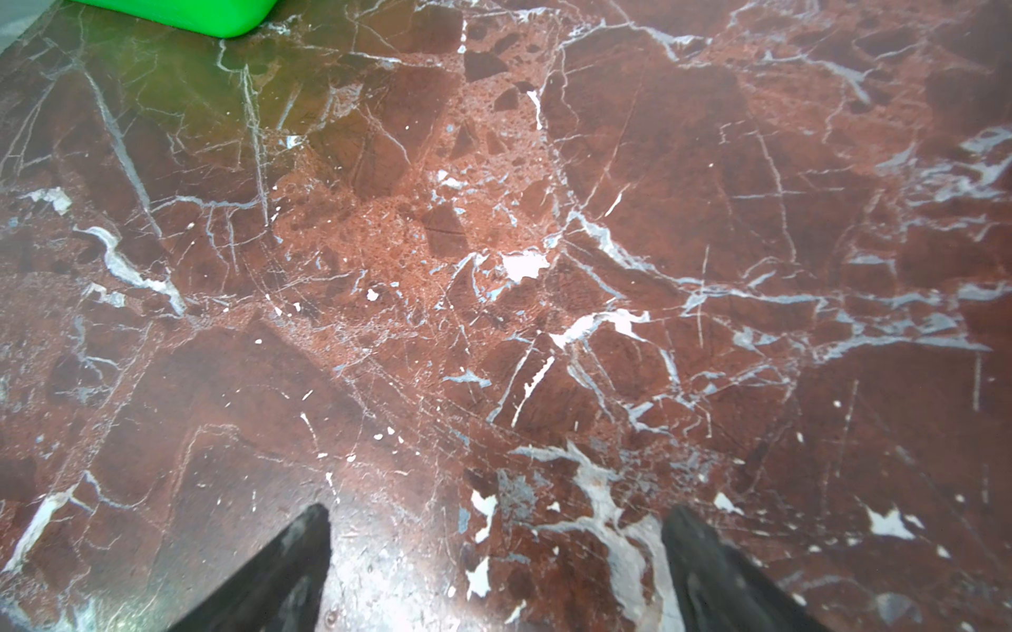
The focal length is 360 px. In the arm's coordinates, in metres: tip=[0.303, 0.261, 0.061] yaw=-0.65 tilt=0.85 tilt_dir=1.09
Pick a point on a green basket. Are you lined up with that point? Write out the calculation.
Green basket: pixel (216, 20)
Going straight down, the gripper lands at: (513, 502)
Error right in the image ≈ -0.202 m
Error up in the image ≈ 0.291 m
Image right, in the arm's axes = (cos(yaw), sin(yaw)) = (cos(-0.65), sin(-0.65)) = (0.796, -0.605)
Image up, in the arm's axes = (-sin(yaw), cos(yaw)) = (0.605, 0.796)
Move = error right × image right + error up × image up = -0.202 × (0.796, -0.605) + 0.291 × (0.605, 0.796) = (0.015, 0.354) m
Target = tip + move = (0.303, 0.261) + (0.015, 0.354) = (0.318, 0.615) m
Length of the move = √(0.015² + 0.354²) = 0.354 m
Lined up (within 0.02 m)? 0.354 ≥ 0.02, so no
